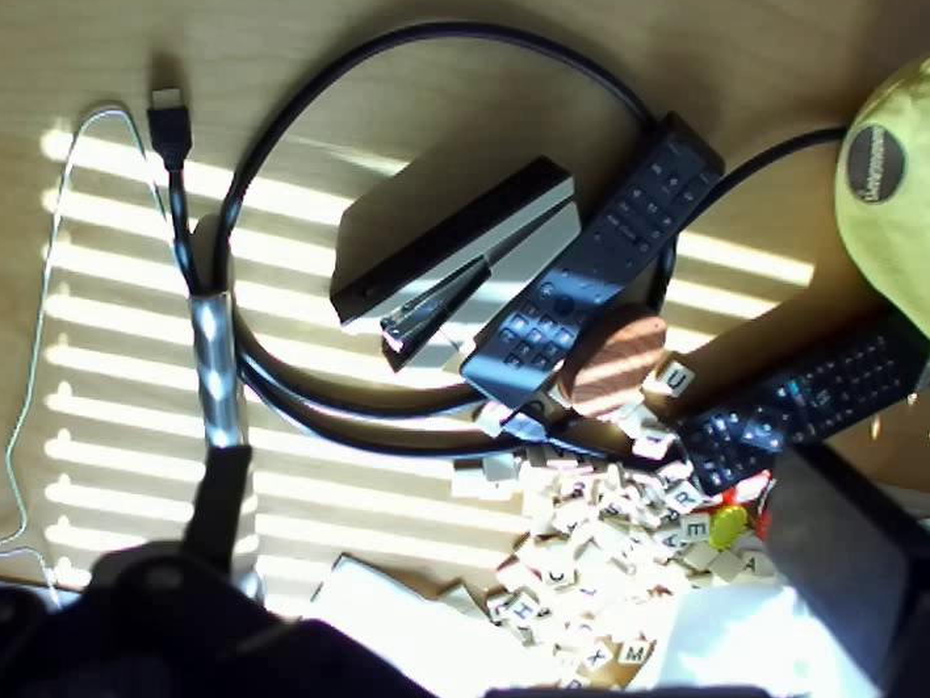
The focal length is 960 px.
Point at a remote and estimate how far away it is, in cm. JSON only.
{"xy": [526, 341], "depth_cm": 53.5}
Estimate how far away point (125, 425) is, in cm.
54.9
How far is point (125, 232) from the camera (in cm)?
50.6
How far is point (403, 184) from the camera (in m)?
0.516
